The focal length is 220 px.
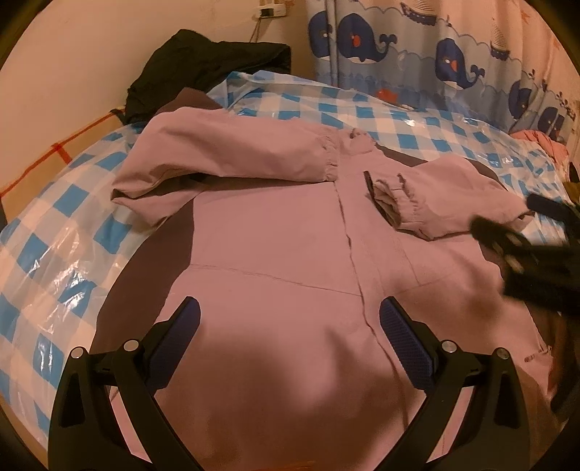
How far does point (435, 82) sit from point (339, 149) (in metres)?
0.702

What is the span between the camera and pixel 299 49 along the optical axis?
65.9cm

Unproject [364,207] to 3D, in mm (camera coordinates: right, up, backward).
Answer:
(112, 45, -315)

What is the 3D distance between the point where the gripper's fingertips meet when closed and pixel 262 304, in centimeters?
7.6

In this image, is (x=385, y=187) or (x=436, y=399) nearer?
(x=436, y=399)

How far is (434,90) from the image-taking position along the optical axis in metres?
0.617

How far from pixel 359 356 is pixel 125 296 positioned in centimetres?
23.8

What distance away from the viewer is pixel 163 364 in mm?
67

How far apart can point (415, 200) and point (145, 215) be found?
0.363 m

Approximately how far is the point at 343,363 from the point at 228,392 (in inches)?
3.73

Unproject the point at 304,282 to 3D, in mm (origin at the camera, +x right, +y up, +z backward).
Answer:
(16, -44, -219)

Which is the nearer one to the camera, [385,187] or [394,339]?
[394,339]

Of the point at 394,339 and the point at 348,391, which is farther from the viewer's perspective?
the point at 348,391

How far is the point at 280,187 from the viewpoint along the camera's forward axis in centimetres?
33.1

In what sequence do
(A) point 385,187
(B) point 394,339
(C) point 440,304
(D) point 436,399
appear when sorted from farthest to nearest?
(A) point 385,187
(C) point 440,304
(B) point 394,339
(D) point 436,399

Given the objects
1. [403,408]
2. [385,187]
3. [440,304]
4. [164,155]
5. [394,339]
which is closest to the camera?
[394,339]

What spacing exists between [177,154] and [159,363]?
0.252 meters

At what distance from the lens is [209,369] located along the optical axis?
150mm

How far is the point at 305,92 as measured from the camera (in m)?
0.585

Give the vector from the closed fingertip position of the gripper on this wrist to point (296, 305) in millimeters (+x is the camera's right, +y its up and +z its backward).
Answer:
(8, -27, -68)

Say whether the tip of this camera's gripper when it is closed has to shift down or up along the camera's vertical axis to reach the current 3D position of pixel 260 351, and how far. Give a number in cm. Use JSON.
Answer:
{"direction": "down", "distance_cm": 5.8}

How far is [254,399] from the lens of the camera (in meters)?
0.134

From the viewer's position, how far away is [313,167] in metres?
0.336

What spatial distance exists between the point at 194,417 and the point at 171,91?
28.37 inches

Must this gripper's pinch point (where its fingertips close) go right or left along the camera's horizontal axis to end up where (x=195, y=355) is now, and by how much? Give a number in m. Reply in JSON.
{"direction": "left", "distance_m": 0.077}

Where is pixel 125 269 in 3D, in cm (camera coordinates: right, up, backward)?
(-19.4, -3.9, -21.5)

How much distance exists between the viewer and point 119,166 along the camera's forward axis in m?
0.317
